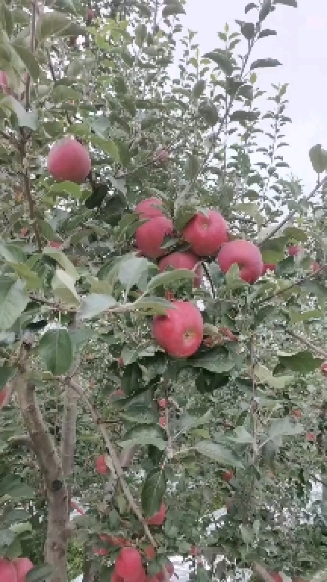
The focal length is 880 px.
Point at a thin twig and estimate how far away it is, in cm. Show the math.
Position in the image: (113, 459)
Edges: (70, 379), (155, 546)
Span in pixels = √((155 − 70)² + (546 − 379)²) = 187 px
True span ≈ 31.6 cm
Depth = focal length × true span ÷ span in pixels = 880 × 31.6 ÷ 187 = 148.7 cm
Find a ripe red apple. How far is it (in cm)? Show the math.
Position in the image: (179, 329)
Edges: (174, 357), (184, 301)
Span in pixels = √((184 − 174)² + (357 − 301)²) = 57 px
True span ≈ 7.8 cm
Depth = focal length × true span ÷ span in pixels = 880 × 7.8 ÷ 57 = 120.4 cm
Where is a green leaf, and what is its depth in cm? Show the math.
Position in the image: (153, 492)
Edges: (147, 517), (158, 469)
Span in pixels = √((158 − 147)² + (517 − 469)²) = 49 px
True span ≈ 7.2 cm
Depth = focal length × true span ÷ span in pixels = 880 × 7.2 ÷ 49 = 129.3 cm
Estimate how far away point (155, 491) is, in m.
1.305
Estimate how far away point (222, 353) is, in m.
1.268
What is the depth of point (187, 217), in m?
1.322
